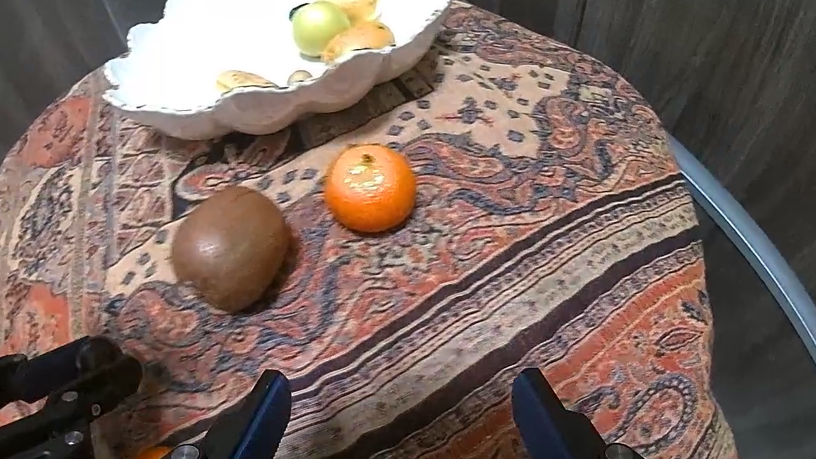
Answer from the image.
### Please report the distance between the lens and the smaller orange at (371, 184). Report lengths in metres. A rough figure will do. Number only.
0.19

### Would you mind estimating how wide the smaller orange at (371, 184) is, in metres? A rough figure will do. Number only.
0.05

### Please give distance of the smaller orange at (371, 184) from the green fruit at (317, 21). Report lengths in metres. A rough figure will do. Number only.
0.18

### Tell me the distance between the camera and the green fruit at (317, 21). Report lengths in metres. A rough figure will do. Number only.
0.26

